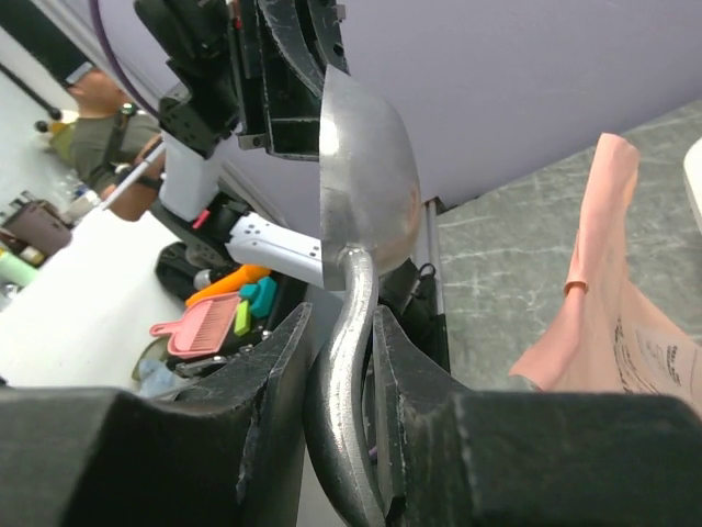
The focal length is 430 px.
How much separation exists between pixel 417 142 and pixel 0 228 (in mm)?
2333

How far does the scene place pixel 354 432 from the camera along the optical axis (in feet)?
0.348

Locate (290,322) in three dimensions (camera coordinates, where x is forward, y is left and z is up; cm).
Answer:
(12.2, 2.0, -1.7)

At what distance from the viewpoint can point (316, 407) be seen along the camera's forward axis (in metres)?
0.112

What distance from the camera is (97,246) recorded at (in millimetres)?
2274

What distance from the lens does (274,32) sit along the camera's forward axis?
0.825 feet

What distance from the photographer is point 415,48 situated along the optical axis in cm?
64.2

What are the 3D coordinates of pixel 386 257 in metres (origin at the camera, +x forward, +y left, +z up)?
(0.166, -0.011, 0.001)

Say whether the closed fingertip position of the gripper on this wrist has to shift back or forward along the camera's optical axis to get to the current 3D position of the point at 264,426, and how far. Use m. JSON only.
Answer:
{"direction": "back", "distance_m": 0.077}

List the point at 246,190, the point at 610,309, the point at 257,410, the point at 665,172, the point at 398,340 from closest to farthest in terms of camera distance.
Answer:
the point at 257,410, the point at 398,340, the point at 610,309, the point at 665,172, the point at 246,190

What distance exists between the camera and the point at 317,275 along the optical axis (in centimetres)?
56.2

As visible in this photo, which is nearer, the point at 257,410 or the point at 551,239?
the point at 257,410

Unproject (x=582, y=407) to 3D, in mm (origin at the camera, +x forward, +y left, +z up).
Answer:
(33, -17, -11)

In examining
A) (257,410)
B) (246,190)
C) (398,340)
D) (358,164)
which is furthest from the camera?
(246,190)

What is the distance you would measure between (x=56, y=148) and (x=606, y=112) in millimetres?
3135

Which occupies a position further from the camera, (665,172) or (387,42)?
(387,42)

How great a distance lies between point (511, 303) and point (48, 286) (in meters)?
2.230

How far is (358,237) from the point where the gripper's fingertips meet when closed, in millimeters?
29

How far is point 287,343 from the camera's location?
0.342 ft

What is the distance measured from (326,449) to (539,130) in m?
0.729

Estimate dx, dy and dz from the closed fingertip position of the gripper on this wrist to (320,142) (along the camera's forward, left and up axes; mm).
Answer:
(8, 9, 62)

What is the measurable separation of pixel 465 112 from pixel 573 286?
1.872 ft

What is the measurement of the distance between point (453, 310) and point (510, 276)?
0.093m

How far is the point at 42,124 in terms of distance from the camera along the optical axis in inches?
104.25

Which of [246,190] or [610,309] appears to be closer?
[610,309]

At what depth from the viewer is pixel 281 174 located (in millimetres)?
812

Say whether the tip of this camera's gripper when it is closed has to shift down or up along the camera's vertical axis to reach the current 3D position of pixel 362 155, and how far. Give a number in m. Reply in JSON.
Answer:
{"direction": "up", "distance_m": 0.058}
